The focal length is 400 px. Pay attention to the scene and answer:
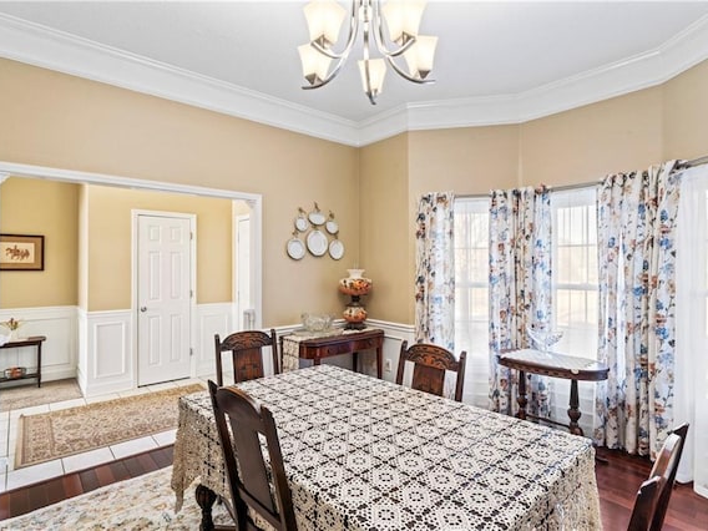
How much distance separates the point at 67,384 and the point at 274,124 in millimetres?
4080

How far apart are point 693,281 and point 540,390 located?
1.43 meters

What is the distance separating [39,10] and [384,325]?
142 inches

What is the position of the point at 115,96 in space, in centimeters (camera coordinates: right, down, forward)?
(-177, -125, 292)

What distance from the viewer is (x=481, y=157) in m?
3.81

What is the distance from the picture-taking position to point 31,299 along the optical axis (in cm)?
488

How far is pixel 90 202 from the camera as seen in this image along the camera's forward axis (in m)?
4.53

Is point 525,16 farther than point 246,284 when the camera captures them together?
No

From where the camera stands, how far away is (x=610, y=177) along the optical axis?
304cm

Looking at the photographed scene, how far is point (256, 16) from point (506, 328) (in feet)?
10.1

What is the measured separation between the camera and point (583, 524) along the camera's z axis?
4.62 ft

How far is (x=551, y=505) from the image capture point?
1.25 meters

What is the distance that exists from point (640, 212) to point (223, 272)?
4.66m

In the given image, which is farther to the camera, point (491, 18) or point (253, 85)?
point (253, 85)

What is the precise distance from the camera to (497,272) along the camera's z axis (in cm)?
359

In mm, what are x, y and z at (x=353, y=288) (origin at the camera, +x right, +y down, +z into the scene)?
(-8, 238, 4090)

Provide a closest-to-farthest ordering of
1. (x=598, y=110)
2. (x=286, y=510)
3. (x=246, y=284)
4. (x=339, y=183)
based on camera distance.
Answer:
(x=286, y=510)
(x=598, y=110)
(x=339, y=183)
(x=246, y=284)

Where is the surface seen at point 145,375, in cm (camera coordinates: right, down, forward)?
(-253, 134, 479)

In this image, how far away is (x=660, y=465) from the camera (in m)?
1.01

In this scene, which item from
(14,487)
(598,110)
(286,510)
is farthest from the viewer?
(598,110)

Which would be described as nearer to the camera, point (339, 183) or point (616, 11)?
point (616, 11)

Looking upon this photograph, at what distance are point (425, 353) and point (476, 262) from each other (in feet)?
5.65

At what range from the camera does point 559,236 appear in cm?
346
